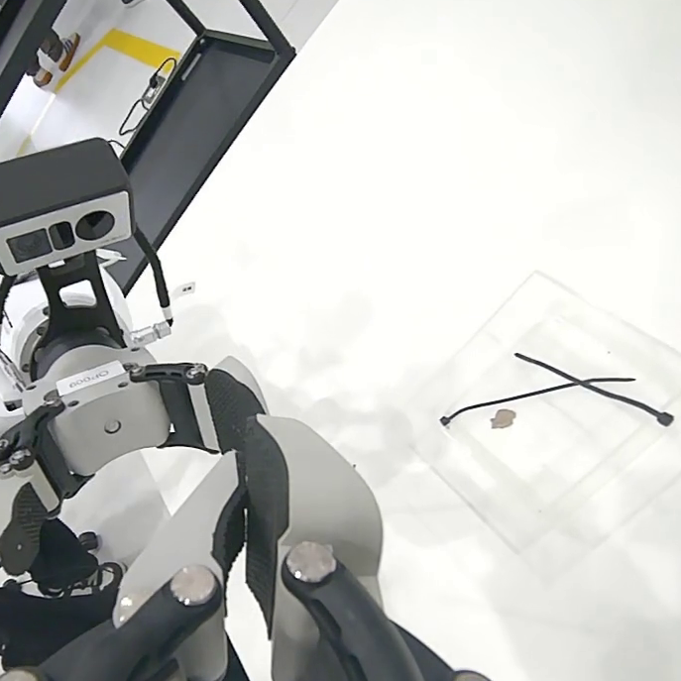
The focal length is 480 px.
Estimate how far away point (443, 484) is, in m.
0.282
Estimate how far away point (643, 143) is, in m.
0.263
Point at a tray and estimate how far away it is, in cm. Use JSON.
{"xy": [537, 491], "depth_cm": 25.2}
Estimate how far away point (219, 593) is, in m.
0.079
